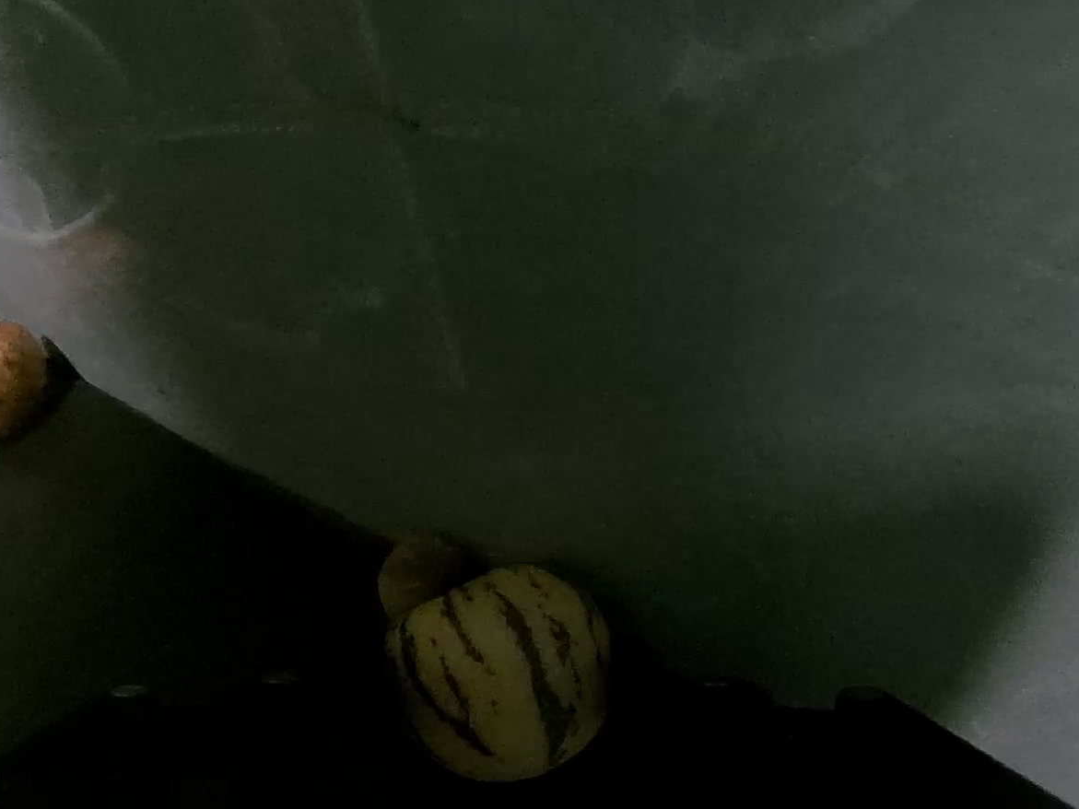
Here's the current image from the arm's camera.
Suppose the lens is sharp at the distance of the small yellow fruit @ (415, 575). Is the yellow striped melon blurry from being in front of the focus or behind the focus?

In front of the focus.

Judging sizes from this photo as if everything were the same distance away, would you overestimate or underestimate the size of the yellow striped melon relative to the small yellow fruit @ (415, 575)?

Overestimate.

